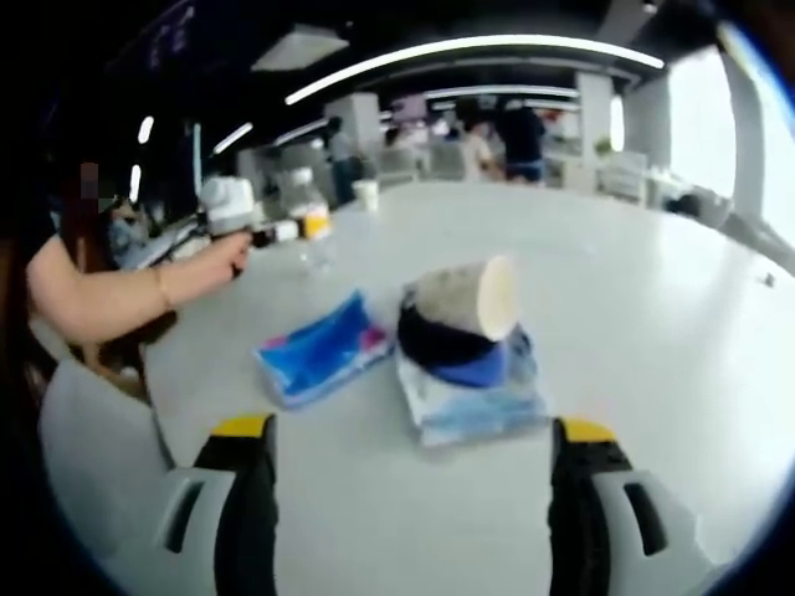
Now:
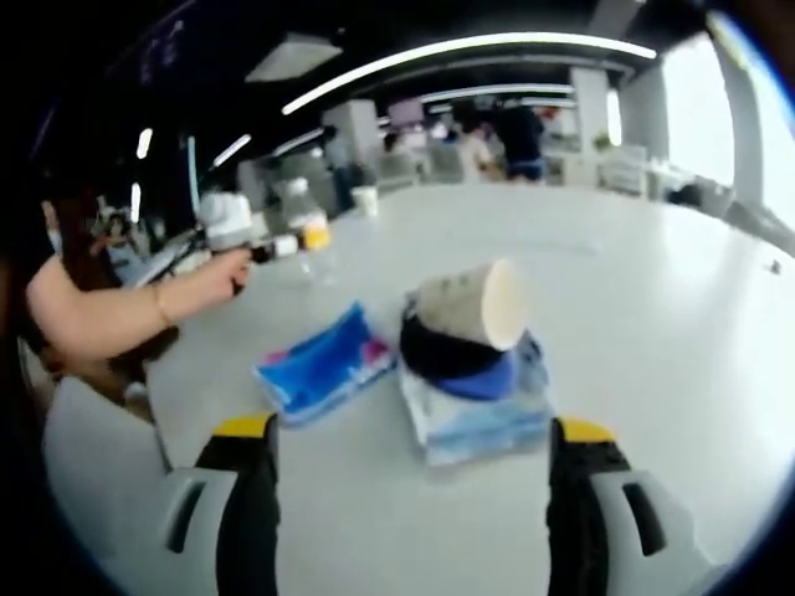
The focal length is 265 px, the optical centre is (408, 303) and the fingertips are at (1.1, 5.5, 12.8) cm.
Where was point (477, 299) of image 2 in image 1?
[473, 293]
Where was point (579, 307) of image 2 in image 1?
[571, 306]
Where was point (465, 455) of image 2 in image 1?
[458, 437]
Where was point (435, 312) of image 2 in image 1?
[433, 303]
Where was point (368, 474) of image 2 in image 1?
[364, 455]
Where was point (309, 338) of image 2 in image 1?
[309, 324]
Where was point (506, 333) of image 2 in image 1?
[498, 325]
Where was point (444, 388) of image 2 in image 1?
[438, 374]
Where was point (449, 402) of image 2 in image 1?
[443, 388]
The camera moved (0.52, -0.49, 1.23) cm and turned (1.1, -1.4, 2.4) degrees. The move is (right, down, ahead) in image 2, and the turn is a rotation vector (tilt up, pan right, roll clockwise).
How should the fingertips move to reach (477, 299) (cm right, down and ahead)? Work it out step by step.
Same point in image 1: (473, 293)
Lens distortion: small
With the camera's turn undone = (473, 293) rotated by (-1.1, 1.4, -2.4) degrees = (479, 295)
Parallax in y = 295 - 299 = -4 px, too small to triangulate
Depth: about 17.9 cm
Right of the camera: about 4.8 cm
Down from the camera: about -0.2 cm
Offset = (right, down, depth) - fingertips = (4.8, -0.2, 17.9) - (1.1, 5.5, 12.8) = (3.7, -5.7, 5.1) cm
Between the fingers? no
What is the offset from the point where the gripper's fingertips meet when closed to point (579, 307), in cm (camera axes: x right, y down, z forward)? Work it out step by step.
Same point in image 1: (571, 306)
Lens distortion: too large to triangulate
Depth: about 26.7 cm
Right of the camera: about 20.3 cm
Down from the camera: about 0.5 cm
Offset = (right, down, depth) - fingertips = (20.3, 0.5, 26.7) - (1.1, 5.5, 12.8) = (19.2, -5.0, 13.9) cm
Between the fingers? no
